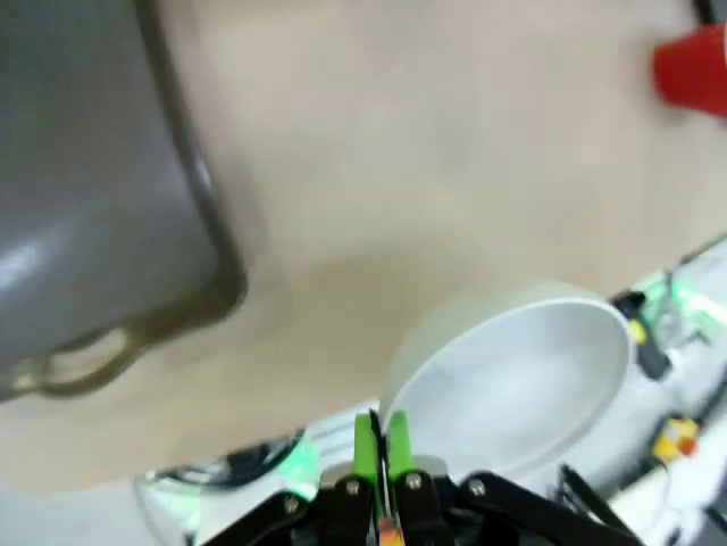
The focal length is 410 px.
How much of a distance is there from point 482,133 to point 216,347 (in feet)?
0.79

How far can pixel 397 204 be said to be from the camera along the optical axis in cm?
27.1

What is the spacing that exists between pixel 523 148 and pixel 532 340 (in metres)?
0.18

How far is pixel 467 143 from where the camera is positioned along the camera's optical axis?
10.48 inches

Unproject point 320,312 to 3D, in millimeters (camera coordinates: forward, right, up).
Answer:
(286, -29, -23)

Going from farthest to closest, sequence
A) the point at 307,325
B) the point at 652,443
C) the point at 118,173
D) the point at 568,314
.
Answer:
the point at 652,443, the point at 307,325, the point at 118,173, the point at 568,314

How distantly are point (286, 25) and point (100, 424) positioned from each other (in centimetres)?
33.4

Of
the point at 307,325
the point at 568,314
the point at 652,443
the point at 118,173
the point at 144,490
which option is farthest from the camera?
the point at 652,443

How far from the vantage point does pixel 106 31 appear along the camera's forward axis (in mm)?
192

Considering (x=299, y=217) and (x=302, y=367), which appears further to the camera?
(x=302, y=367)

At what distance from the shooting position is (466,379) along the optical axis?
6.34 inches

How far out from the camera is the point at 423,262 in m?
0.29

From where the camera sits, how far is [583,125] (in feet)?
0.91

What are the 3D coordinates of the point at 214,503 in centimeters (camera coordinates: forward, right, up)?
(44.0, -18.6, -28.0)

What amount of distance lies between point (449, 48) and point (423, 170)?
0.286ft

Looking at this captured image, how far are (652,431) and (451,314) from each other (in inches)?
32.76

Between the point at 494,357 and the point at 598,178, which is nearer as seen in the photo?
the point at 494,357

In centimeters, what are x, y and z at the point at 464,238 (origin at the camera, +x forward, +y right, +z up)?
(28.8, 7.2, 2.9)

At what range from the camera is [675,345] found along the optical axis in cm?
55.2

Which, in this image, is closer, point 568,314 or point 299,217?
point 568,314

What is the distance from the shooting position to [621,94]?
0.27 meters

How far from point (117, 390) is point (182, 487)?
0.26m

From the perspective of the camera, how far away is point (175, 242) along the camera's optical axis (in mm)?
247
